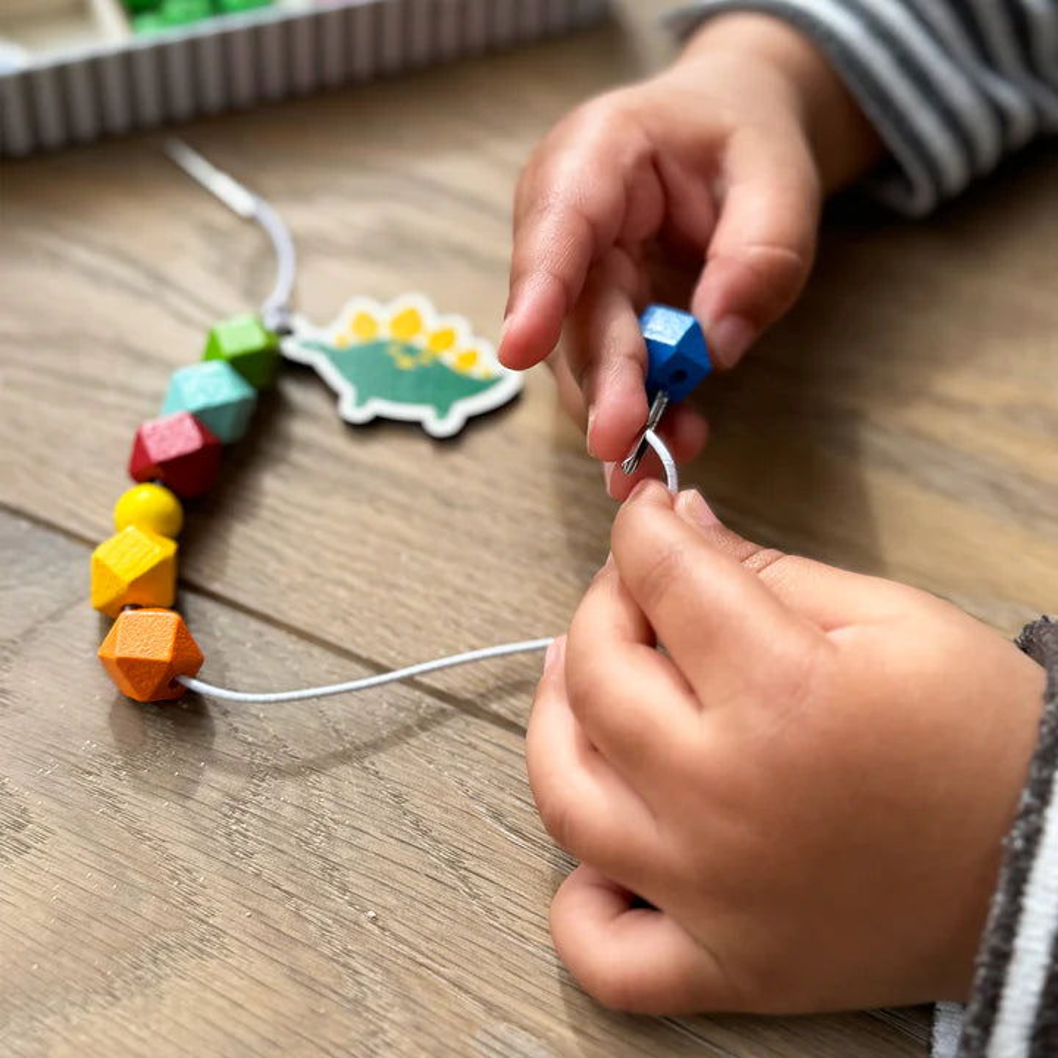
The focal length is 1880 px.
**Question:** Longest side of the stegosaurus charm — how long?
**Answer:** Roughly 0.043 m

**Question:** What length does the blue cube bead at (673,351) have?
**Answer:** Roughly 0.015 m

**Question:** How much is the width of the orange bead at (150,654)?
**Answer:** Roughly 0.015 m

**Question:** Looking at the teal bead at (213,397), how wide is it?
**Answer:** Roughly 0.015 m

